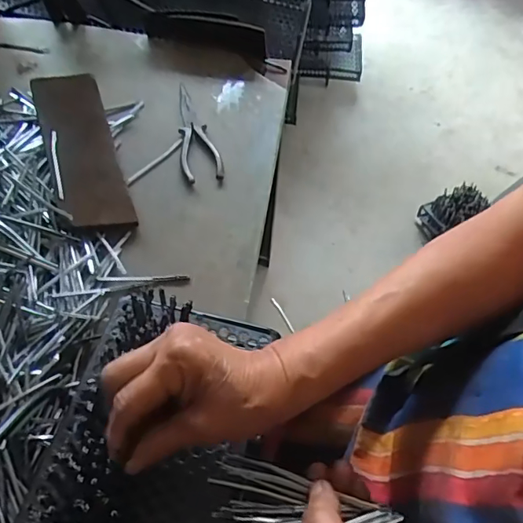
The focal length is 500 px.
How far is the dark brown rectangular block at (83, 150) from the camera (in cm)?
62.4
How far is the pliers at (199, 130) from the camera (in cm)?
67.2
